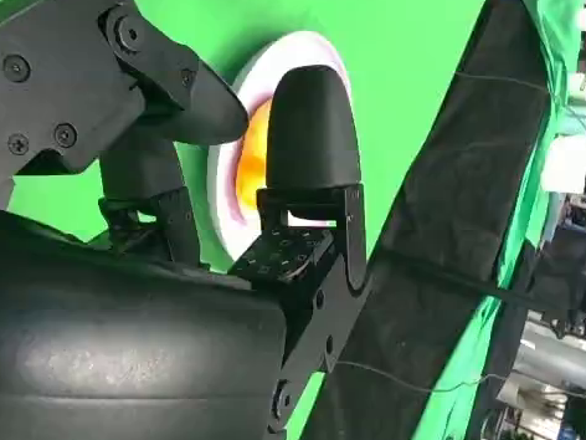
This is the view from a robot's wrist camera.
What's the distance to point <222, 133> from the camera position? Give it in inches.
Roughly 5.1in
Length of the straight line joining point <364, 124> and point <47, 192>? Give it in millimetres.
Roughly 334mm
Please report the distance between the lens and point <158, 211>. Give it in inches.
Roughly 5.4in
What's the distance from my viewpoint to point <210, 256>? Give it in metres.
Roughly 0.350m
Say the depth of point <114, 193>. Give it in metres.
Roughly 0.138m
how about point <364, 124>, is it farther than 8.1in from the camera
Yes
